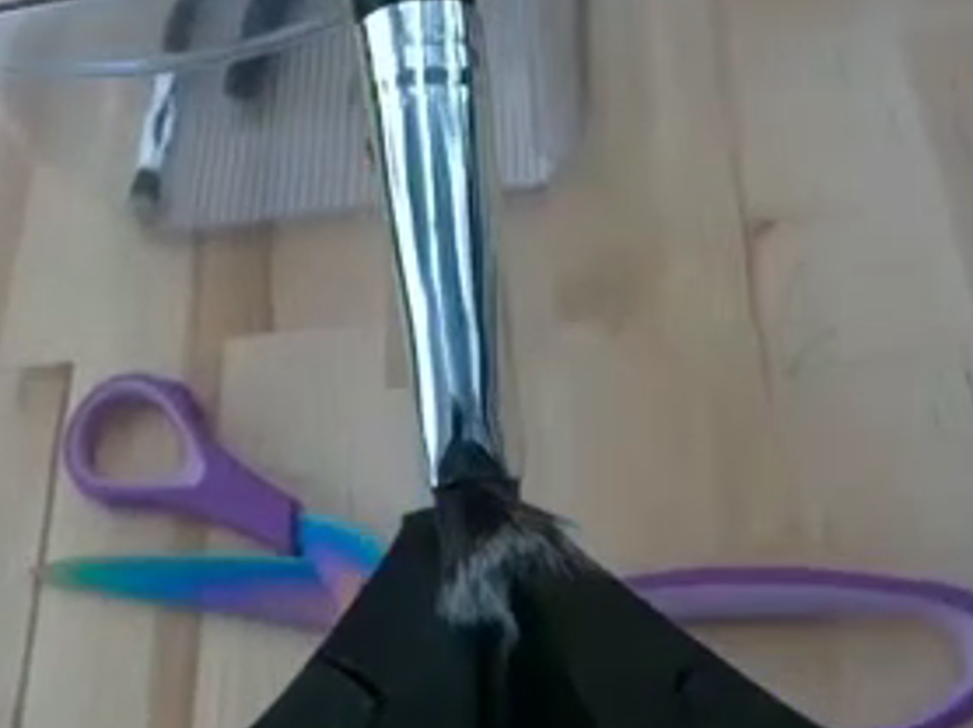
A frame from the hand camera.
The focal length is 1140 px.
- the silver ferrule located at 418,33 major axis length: 42 millimetres
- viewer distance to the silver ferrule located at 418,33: 106 millimetres
